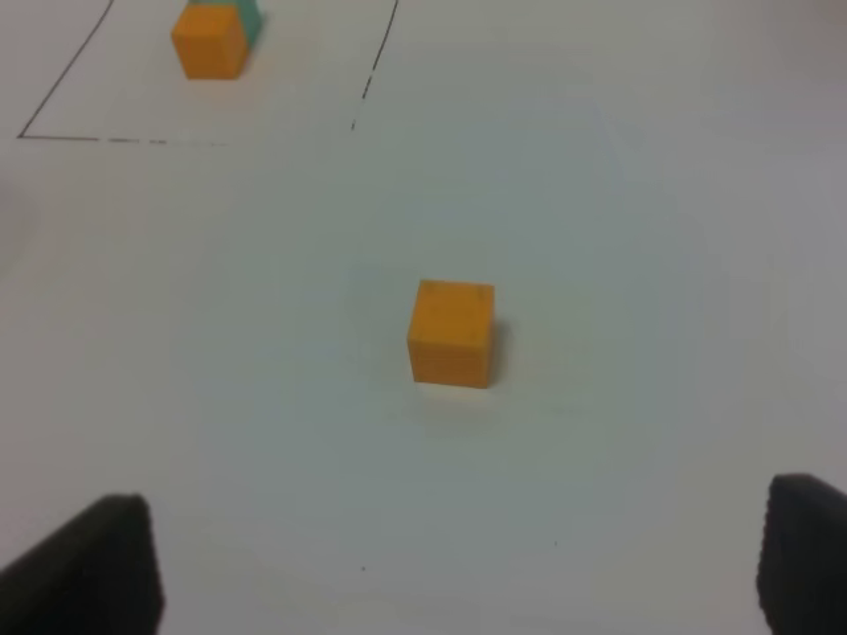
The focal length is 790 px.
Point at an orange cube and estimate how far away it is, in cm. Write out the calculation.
Position in the image: (451, 331)
Opposite edges: (447, 383), (455, 282)
Size in the image = sqrt((455 - 447)**2 + (383 - 282)**2) = 101 px
Physical size ~ 5.2 cm
Distance from the camera = focal length * physical size / size in the image = 790 * 5.2 / 101 = 40.7 cm
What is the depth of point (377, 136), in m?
0.553
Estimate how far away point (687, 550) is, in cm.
35.0
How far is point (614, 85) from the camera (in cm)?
56.8
